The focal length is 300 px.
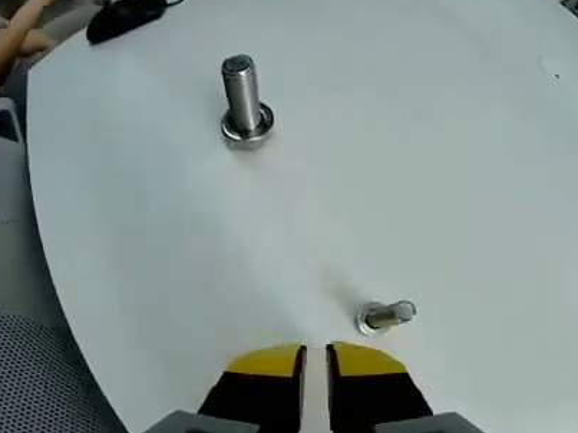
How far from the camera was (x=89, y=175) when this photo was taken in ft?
0.671

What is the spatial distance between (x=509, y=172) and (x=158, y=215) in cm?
27.0

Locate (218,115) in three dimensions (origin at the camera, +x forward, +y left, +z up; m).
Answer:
(0.221, 0.055, 0.078)

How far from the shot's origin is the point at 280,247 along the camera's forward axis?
7.12 inches

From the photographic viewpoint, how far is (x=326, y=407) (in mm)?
144

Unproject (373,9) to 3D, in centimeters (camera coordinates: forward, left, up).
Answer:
(28.7, -9.8, 24.5)

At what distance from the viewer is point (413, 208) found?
0.619 feet

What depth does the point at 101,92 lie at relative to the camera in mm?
242

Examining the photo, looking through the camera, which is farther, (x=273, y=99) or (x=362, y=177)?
(x=273, y=99)

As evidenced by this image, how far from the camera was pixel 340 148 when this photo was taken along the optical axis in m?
0.207

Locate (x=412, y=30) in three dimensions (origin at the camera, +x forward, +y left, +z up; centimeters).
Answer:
(27.1, -13.5, 20.7)

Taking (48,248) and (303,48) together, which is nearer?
(48,248)

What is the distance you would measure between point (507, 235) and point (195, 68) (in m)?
0.295

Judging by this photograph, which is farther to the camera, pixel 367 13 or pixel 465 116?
pixel 367 13

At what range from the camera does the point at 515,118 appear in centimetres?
22.3

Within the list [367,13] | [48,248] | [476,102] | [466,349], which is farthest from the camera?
[367,13]

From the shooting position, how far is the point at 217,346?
159mm

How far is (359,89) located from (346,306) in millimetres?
170

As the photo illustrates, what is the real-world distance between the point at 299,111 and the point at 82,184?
183mm

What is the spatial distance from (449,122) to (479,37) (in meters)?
0.191

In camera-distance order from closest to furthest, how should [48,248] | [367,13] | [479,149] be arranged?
1. [48,248]
2. [479,149]
3. [367,13]

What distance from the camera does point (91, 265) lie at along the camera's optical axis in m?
0.177

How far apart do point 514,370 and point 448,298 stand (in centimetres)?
7.8
